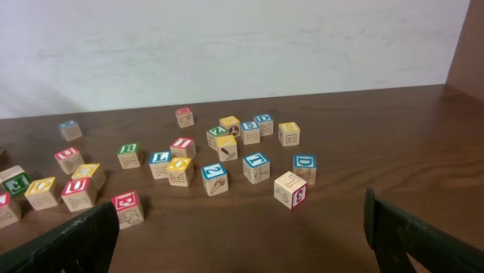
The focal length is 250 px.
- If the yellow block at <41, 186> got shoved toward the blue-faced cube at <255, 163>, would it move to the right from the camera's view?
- yes
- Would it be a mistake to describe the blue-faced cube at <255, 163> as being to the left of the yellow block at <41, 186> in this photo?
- yes
